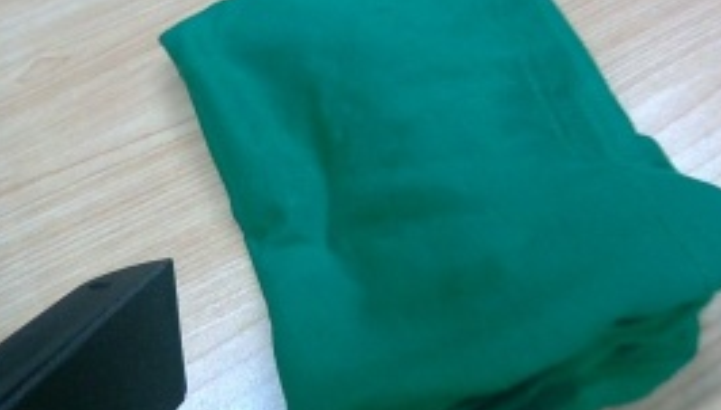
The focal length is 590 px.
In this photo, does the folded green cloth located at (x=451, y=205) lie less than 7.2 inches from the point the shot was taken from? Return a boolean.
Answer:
True
